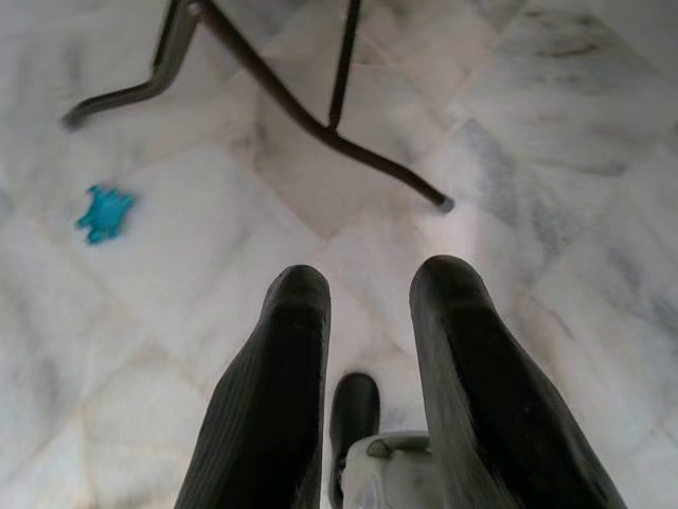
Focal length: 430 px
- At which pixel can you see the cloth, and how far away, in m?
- I can't find the cloth in this picture.
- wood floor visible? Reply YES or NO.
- NO
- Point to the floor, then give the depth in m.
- (529,126), 0.797 metres
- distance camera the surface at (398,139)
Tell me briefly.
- Depth: 0.748 metres.
